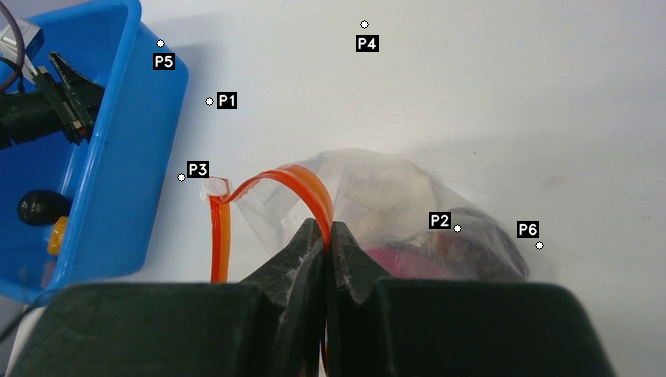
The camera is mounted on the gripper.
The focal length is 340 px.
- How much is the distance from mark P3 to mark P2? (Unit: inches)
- Taking depth into account, mark P3 and mark P2 are 15.2 inches apart.
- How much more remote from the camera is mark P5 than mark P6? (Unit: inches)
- The additional distance from the camera to mark P5, beyond mark P6, is 6.2 inches.
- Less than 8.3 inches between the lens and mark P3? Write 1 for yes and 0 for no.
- 0
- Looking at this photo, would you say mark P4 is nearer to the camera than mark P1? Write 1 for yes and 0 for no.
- 1
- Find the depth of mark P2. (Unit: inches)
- The estimated depth of mark P2 from the camera is 12.7 inches.
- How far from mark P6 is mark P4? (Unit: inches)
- The estimated distance from mark P6 to mark P4 is 12.8 inches.
